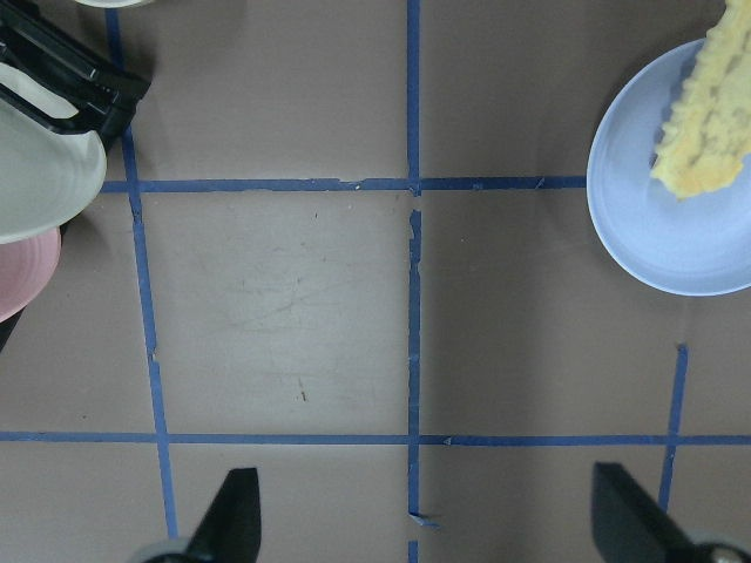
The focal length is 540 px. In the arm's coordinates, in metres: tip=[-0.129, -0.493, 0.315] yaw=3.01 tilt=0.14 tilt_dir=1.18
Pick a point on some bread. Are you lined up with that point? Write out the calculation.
Bread: at (709, 129)
Spot straight below the gripper: (405, 260)
Gap right in the image: about 0.236 m
Gap up in the image: about 0.107 m
Image right, in the arm's axes = (cos(yaw), sin(yaw)) = (cos(3.01), sin(3.01)) = (-0.991, 0.131)
Image up, in the arm's axes = (-sin(yaw), cos(yaw)) = (-0.131, -0.991)
Move = gap right * image right + gap up * image up = 0.236 * (-0.991, 0.131) + 0.107 * (-0.131, -0.991) = (-0.248, -0.075) m
Target = tip + move = (-0.129, -0.493) + (-0.248, -0.075) = (-0.377, -0.568) m
Distance to move = sqrt((-0.248)^2 + (-0.075)^2) = 0.259 m
Lined up (within 0.02 m)? 0.259 >= 0.02, so no
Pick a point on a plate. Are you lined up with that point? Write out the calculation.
Plate: at (682, 248)
Spot straight below the gripper: (405, 260)
Gap right in the image: about 0.236 m
Gap up in the image: about 0.010 m
Image right, in the arm's axes = (cos(yaw), sin(yaw)) = (cos(3.01), sin(3.01)) = (-0.991, 0.131)
Image up, in the arm's axes = (-sin(yaw), cos(yaw)) = (-0.131, -0.991)
Move = gap right * image right + gap up * image up = 0.236 * (-0.991, 0.131) + 0.010 * (-0.131, -0.991) = (-0.235, 0.021) m
Target = tip + move = (-0.129, -0.493) + (-0.235, 0.021) = (-0.364, -0.472) m
Distance to move = sqrt((-0.235)^2 + 0.021^2) = 0.236 m
Lined up (within 0.02 m)? 0.236 >= 0.02, so no
